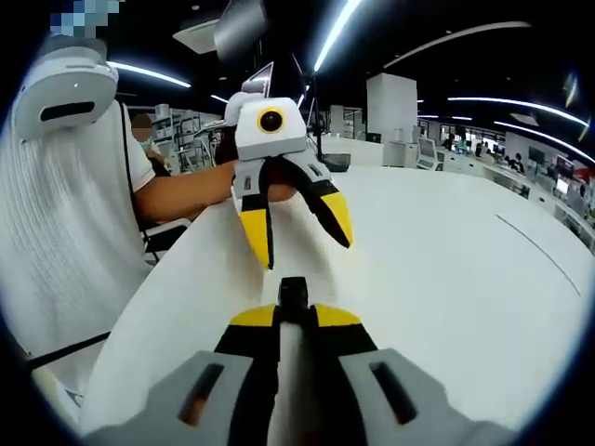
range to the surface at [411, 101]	361.8 cm
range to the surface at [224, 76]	411.4 cm
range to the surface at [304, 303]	13.1 cm
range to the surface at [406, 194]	39.2 cm
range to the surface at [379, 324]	11.8 cm
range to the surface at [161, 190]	30.5 cm
